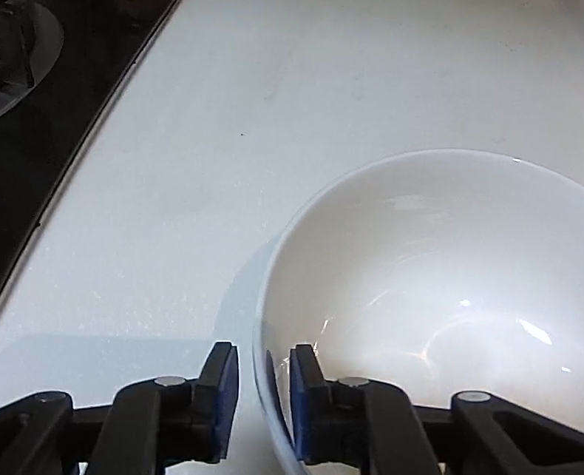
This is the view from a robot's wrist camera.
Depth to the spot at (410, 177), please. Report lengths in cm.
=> Estimated at 20.4 cm.
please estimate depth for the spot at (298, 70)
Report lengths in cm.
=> Depth: 35.1 cm.
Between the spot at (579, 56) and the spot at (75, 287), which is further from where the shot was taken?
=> The spot at (579, 56) sits farther back.
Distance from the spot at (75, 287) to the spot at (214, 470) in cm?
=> Estimated: 10.3 cm.
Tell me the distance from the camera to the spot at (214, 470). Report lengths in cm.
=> It's 18.9 cm away.
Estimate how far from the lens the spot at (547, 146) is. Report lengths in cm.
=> Approximately 32.8 cm.
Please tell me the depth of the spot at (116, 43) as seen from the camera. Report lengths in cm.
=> Maybe 35.0 cm.
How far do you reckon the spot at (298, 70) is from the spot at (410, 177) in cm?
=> It's about 17.5 cm.
